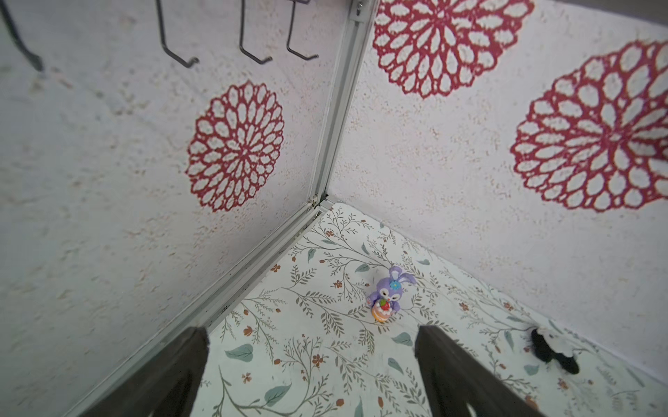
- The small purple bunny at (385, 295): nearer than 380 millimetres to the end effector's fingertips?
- Yes
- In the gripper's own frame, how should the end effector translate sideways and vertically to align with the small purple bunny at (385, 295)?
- 95 millimetres to the right; 164 millimetres down
